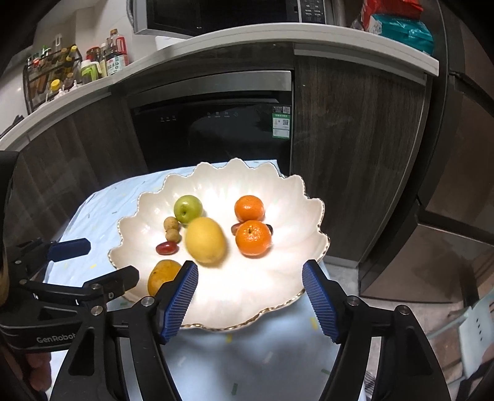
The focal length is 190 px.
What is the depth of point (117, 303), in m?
0.205
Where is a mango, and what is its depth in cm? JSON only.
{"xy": [162, 274], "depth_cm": 18.5}
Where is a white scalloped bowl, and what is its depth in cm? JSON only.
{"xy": [293, 271], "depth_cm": 20.7}
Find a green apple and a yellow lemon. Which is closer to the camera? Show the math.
Green apple: pixel (187, 209), depth ~ 28.1 cm
Yellow lemon: pixel (205, 236), depth ~ 22.4 cm
Depths: 22.4 < 28.1
Closer to the camera: yellow lemon
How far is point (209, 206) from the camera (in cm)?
32.7
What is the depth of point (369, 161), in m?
0.401
